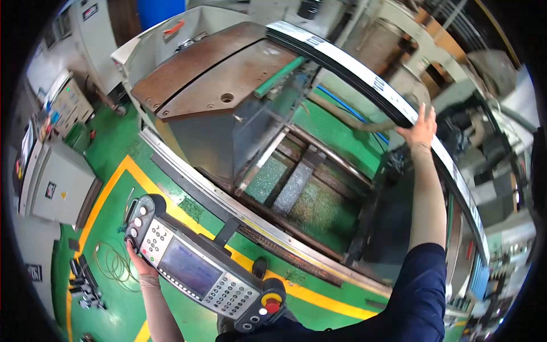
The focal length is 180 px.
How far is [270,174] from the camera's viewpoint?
1602 millimetres

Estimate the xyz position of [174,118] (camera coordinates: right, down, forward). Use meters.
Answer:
(-0.225, -0.117, 0.319)

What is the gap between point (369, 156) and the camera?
1.891 meters

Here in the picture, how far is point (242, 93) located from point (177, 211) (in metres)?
1.292

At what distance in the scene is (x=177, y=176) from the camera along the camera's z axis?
1.198 metres

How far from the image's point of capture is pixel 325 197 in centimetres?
164.4

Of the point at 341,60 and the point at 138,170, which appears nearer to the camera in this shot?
the point at 341,60

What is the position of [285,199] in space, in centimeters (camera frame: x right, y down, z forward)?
(5.5, 20.6, 135.7)

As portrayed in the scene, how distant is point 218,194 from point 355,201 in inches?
49.11

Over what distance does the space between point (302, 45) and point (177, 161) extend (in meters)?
0.897

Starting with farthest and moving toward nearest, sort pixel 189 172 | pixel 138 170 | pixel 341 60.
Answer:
pixel 138 170
pixel 189 172
pixel 341 60

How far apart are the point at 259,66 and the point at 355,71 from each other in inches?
11.27

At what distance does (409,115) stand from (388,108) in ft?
0.295

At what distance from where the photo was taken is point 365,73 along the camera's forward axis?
17.26 inches

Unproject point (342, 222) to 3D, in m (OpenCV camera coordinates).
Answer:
(0.622, 0.478, 1.564)

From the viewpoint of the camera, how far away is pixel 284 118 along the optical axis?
3.643 feet

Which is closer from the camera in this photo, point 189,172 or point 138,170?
point 189,172

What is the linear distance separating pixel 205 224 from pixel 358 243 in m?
1.150

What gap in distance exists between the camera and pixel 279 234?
36.79 inches

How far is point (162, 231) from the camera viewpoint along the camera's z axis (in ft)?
1.336

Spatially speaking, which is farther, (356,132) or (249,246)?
(356,132)

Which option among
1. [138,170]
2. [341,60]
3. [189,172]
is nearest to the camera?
[341,60]

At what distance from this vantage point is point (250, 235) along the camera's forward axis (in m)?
1.140
